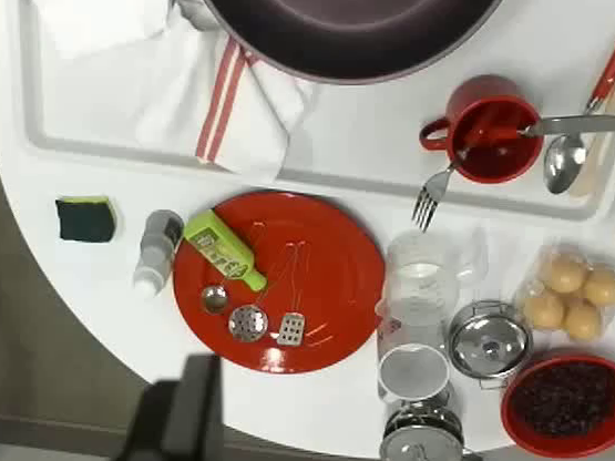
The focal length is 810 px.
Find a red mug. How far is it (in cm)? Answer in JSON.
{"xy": [490, 113], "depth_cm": 78.4}
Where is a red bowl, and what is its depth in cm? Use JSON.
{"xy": [549, 446], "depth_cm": 96.8}
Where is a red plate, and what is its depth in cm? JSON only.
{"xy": [317, 254], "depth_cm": 93.5}
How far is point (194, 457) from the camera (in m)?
0.120
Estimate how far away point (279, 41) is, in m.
0.790
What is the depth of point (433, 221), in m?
0.910
